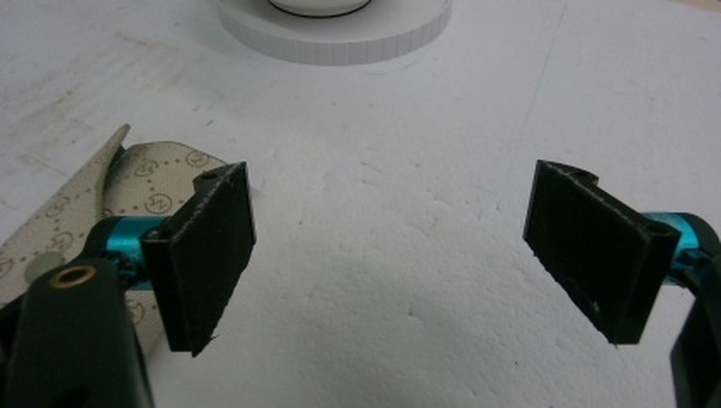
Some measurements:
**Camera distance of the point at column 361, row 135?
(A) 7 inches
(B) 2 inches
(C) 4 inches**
A

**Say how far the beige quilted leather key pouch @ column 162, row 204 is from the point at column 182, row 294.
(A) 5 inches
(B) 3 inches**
B

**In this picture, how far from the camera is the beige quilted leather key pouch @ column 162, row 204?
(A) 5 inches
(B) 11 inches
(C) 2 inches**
A

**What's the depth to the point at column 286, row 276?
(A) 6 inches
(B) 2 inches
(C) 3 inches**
A

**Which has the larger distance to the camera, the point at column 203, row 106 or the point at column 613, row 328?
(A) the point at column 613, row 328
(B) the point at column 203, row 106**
B

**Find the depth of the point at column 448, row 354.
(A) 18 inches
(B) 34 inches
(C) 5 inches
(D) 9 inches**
C

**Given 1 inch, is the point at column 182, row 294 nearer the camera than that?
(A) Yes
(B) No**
B

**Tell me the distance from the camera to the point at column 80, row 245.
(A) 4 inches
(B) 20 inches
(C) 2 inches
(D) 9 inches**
A

